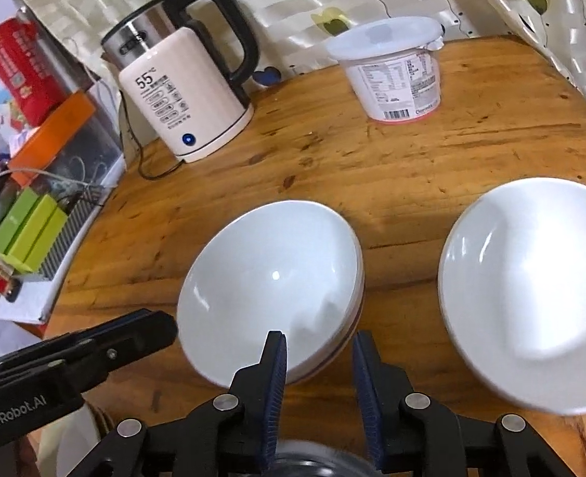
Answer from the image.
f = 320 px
1. Please report the distance between the lens and the surface at x=384, y=114. In cm, please. Answer in JSON.
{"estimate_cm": 29.6}
2. Work out how much farther the white plate at pixel x=555, y=300 lies from the camera than the surface at x=479, y=367 does. In cm, please. Answer in JSON.
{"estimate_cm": 3.1}
3. depth of the surface at x=303, y=145
In cm, please. Answer in JSON.
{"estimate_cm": 34.6}
4. For this image, determine the depth of the surface at x=119, y=17. In cm, please. Answer in JSON.
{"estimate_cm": 42.2}
5. Find the depth of the surface at x=387, y=437. In cm, please. Answer in JSON.
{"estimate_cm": 6.7}
6. The white plate at pixel x=555, y=300 is how far from the surface at x=479, y=367 (cm)? Answer in JSON.
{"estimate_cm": 7.9}
7. Is the surface at x=517, y=302 less than 8 centimeters away from where the picture was taken? Answer in JSON.
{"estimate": false}
